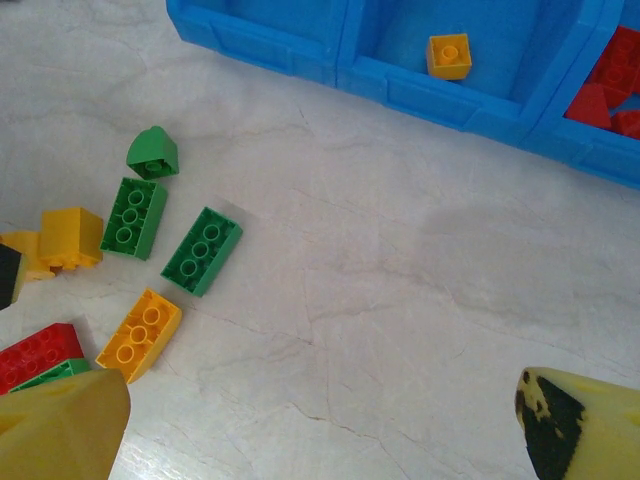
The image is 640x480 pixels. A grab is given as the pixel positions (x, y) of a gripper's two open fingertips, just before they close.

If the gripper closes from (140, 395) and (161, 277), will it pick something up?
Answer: No

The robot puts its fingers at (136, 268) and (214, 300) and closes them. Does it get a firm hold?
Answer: No

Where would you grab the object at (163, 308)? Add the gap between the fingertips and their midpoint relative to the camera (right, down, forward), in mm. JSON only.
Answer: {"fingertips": [[122, 316], [176, 354]], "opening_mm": 54, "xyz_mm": [-129, 73, 304]}

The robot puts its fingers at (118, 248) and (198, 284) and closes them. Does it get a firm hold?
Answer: No

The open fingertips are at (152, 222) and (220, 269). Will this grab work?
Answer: No

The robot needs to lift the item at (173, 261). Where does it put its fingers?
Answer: [[180, 239], [234, 270]]

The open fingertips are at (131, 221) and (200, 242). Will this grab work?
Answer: No

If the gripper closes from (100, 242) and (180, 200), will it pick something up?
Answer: No

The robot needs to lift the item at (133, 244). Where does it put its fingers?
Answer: [[105, 193], [181, 240]]

